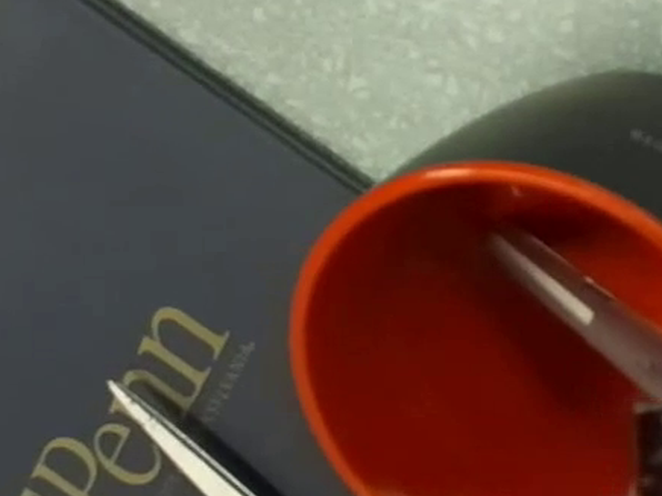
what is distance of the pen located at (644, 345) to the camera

19.1 cm

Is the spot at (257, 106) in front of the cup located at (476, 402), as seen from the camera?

nope

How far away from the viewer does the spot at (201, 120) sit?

30.1 cm

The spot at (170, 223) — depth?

31.7 cm

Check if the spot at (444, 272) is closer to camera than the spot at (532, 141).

nope

